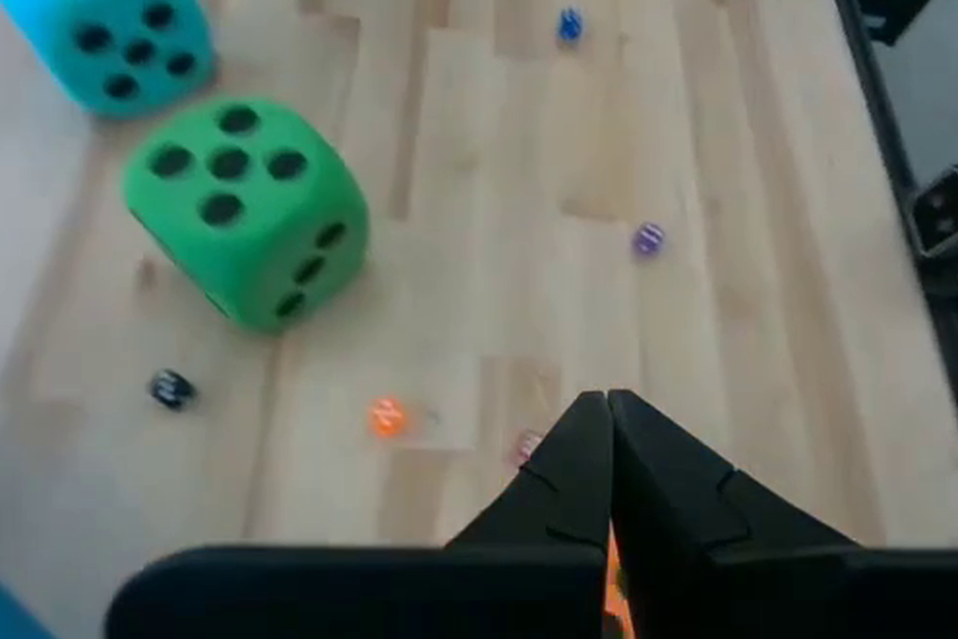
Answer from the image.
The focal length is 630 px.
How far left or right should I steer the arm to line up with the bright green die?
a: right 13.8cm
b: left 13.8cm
b
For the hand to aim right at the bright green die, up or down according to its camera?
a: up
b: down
a
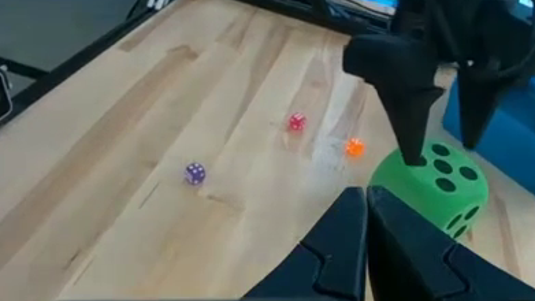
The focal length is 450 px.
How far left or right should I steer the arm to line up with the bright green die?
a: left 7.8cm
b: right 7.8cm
b
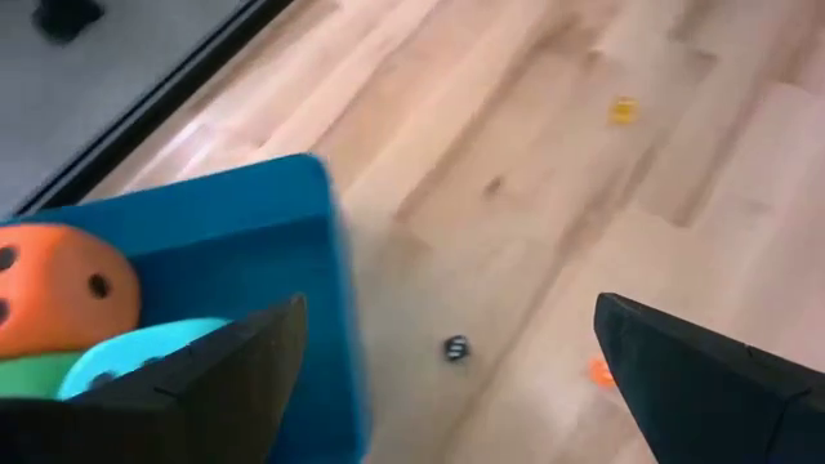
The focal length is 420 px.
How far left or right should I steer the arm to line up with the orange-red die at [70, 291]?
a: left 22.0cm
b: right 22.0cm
a
